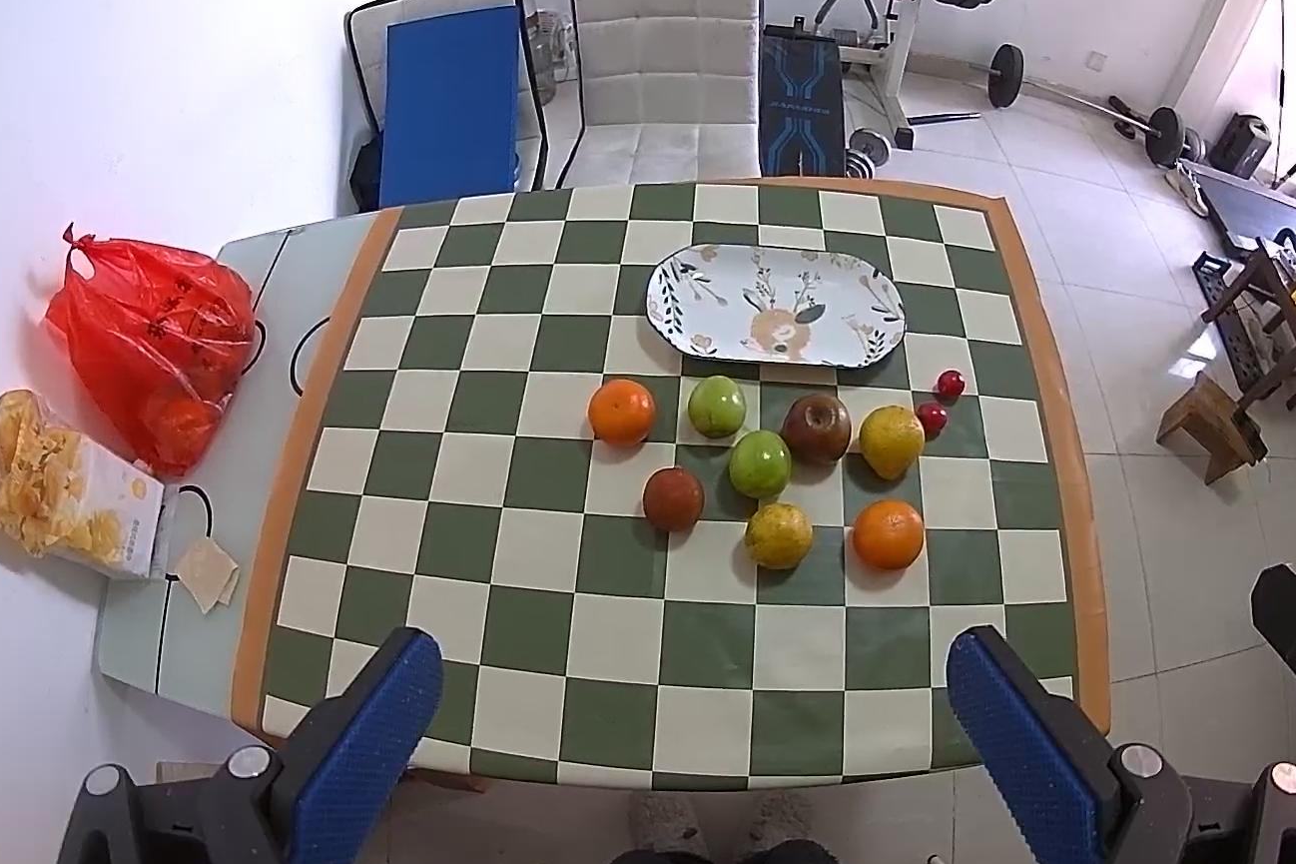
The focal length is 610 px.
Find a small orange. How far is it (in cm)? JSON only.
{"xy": [886, 536], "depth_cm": 50.8}
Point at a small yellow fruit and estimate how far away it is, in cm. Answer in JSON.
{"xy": [891, 432], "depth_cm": 54.1}
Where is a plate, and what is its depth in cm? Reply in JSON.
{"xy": [719, 302], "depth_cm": 65.4}
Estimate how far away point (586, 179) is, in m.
1.185
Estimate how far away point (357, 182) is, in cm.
113.4
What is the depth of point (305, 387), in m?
0.626
